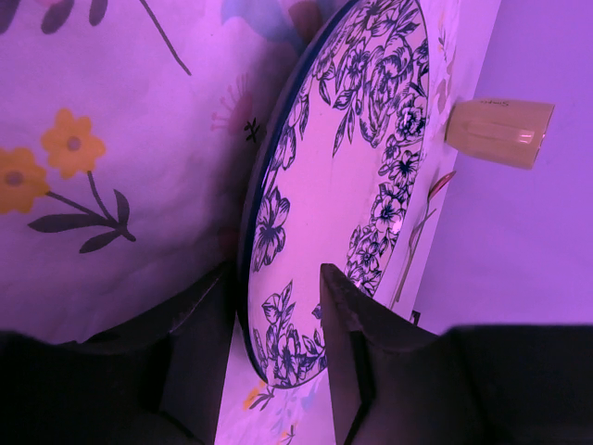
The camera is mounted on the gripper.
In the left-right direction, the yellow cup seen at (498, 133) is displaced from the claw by 25.6 centimetres right.
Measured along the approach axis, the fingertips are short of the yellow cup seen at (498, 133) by 28.8 centimetres.
